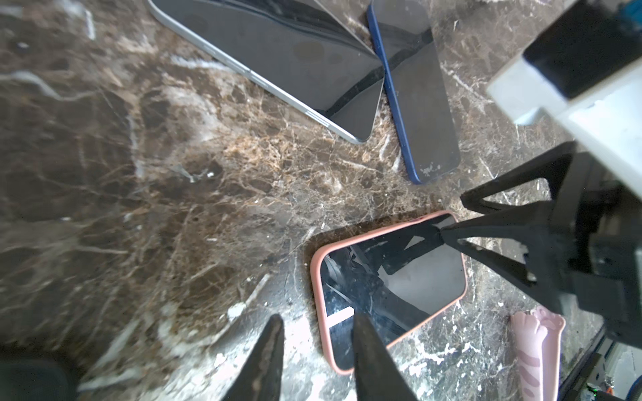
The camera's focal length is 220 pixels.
| the pink phone case seen at (317, 278) depth value | 14 cm |
| direct distance the pink phone case seen at (317, 278)–the surface at (468, 62) | 28 cm |
| more distant of the blue phone seen at (417, 105) / the surface at (179, 349) | The blue phone seen at (417, 105) |
| point-to-point distance the surface at (514, 96)–the blue phone seen at (417, 105) | 9 cm |
| the surface at (62, 356) z distance from camera | 9 cm |
| depth of the surface at (348, 56) | 16 cm |
| deeper object, the surface at (152, 56) vs the surface at (468, 62) | The surface at (468, 62) |
| Euclidean the surface at (62, 356)–the surface at (152, 56) | 13 cm |
